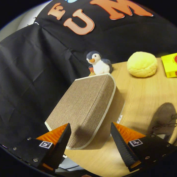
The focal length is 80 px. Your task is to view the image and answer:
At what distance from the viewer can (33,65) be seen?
76.6 cm

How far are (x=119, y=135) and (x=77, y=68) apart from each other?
3.468ft

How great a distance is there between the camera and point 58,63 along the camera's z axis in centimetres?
95.5

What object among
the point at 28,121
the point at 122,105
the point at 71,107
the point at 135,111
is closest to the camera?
the point at 71,107

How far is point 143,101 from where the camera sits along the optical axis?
0.923 feet

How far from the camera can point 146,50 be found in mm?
447

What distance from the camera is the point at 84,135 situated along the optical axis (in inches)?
6.00

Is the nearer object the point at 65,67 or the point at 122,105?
the point at 122,105

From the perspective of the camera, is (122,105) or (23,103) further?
(23,103)

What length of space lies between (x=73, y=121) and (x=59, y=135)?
0.288 feet

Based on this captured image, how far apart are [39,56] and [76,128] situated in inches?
40.42

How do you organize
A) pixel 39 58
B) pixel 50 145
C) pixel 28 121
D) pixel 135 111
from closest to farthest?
pixel 50 145
pixel 135 111
pixel 28 121
pixel 39 58

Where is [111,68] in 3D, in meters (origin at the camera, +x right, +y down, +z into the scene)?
(0.184, -0.181, 0.604)

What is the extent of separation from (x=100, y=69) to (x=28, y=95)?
2.666 feet

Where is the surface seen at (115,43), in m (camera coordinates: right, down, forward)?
(0.230, -0.457, 0.575)

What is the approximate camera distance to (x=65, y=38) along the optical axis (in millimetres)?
784

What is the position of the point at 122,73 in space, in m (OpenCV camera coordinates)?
(0.229, -0.116, 0.497)

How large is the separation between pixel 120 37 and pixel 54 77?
86.3 cm

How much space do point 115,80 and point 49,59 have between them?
85.1cm

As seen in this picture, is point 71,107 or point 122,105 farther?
point 122,105

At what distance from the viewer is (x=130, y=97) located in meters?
0.341

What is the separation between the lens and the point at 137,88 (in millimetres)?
349
